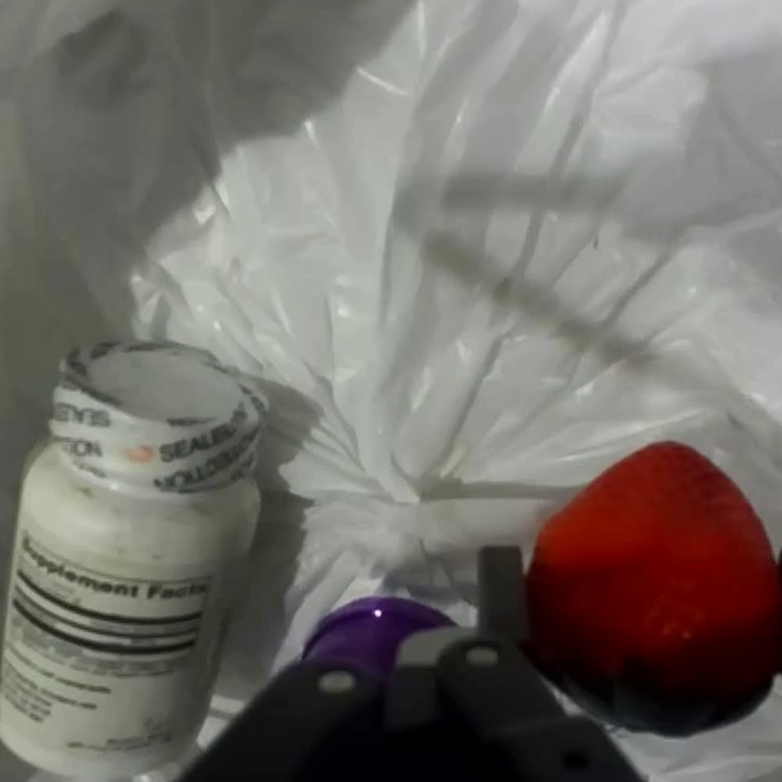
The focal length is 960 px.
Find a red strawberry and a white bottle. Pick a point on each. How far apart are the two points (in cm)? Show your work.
Red strawberry: pixel (666, 554), depth ≈ 15.3 cm
White bottle: pixel (112, 614), depth ≈ 18.1 cm
Offset across the image ≈ 10.0 cm
Depth offset = 18.1 - 15.3 = 2.8 cm
Straight-line distance = sqrt(offset across the image^2 + depth offset^2) = sqrt(10.0^2 + 2.8^2) = 10.4 cm
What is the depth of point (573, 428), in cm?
20.2
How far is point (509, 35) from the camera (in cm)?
17.0
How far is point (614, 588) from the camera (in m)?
0.154
